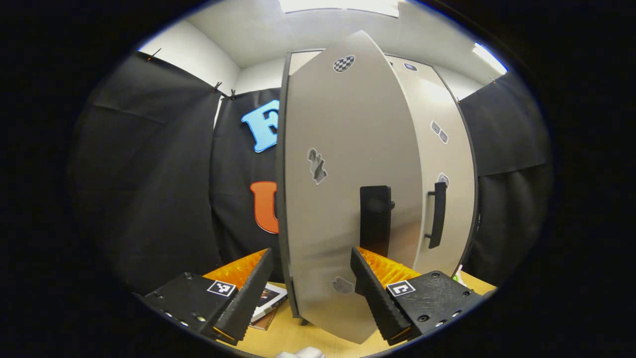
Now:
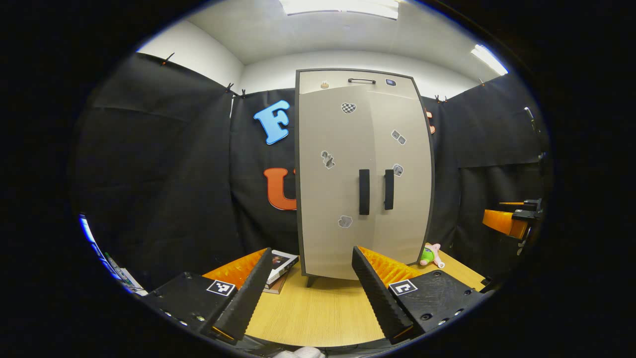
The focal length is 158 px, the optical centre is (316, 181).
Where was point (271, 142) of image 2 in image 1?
[260, 150]
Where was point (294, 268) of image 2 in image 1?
[283, 306]
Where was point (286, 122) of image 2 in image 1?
[277, 124]
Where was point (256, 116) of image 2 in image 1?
[244, 119]
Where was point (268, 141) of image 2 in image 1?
[257, 148]
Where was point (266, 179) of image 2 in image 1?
[253, 195]
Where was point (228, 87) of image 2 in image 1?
[216, 87]
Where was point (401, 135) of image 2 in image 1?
[441, 129]
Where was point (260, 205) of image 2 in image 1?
[246, 225]
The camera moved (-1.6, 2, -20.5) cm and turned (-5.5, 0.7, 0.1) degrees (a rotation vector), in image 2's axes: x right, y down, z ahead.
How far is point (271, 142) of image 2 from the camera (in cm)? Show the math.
In image 1: (260, 150)
Lens distortion: too large to triangulate
Depth ~ 98.8 cm
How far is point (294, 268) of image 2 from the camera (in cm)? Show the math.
In image 1: (283, 306)
Lens distortion: too large to triangulate
Depth ~ 72.9 cm
